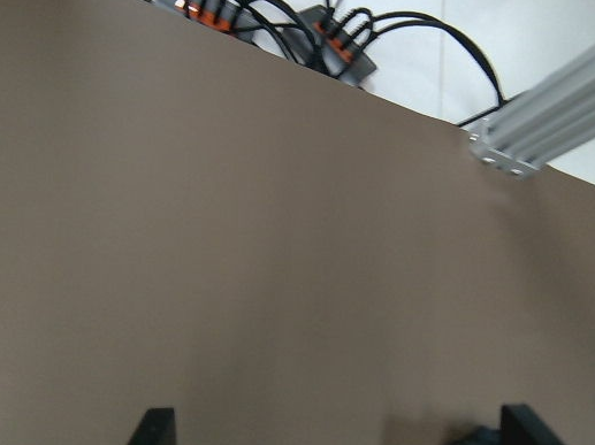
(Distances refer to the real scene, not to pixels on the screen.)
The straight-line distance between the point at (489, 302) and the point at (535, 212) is 11.6 centimetres.
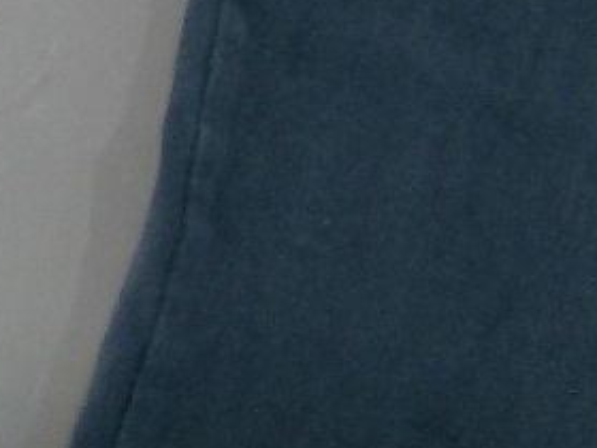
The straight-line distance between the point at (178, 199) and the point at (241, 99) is 2.8 centimetres.
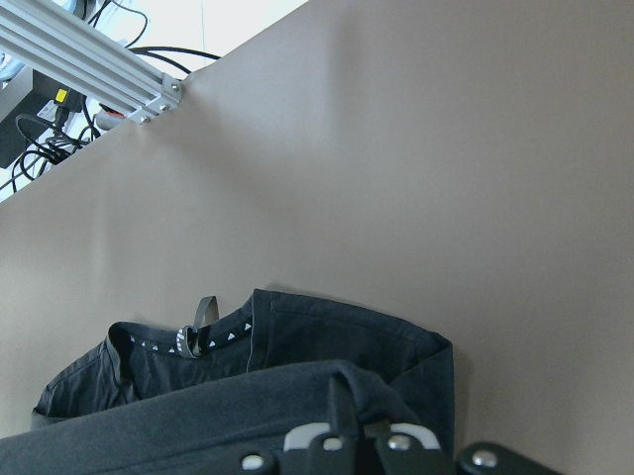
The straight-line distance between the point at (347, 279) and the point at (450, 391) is 10.5 centimetres.
